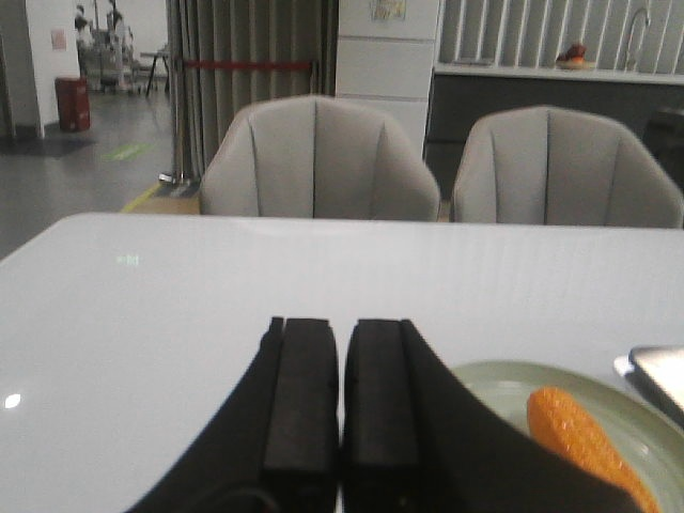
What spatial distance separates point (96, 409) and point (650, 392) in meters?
0.43

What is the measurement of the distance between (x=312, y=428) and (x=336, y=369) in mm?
18

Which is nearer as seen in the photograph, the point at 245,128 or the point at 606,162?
the point at 245,128

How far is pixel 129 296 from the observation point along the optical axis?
590 millimetres

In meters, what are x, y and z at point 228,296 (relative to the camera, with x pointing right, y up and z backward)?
(-0.132, -0.073, -0.602)

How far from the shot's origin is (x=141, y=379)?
44.7 centimetres

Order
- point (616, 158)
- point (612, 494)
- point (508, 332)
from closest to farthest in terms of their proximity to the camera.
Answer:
point (612, 494) → point (508, 332) → point (616, 158)

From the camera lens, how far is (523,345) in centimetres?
52.9

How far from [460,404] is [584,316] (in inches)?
22.72

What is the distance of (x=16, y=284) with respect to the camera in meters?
0.60

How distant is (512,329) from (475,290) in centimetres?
9.6

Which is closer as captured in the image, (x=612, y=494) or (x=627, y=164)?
(x=612, y=494)

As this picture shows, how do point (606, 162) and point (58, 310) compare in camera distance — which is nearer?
point (58, 310)

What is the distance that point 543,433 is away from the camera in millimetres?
352

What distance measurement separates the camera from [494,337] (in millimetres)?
543

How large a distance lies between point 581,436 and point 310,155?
2.914 feet

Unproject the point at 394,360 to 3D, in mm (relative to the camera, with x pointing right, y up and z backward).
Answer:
(10, -24, -100)

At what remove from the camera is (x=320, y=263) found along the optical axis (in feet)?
2.32

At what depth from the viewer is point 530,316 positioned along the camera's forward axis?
23.11 inches

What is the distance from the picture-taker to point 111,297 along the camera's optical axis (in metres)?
0.58

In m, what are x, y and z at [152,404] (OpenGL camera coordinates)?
(-0.151, -0.136, -0.418)

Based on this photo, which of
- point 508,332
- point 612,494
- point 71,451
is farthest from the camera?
point 508,332

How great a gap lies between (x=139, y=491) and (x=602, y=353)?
16.97 inches
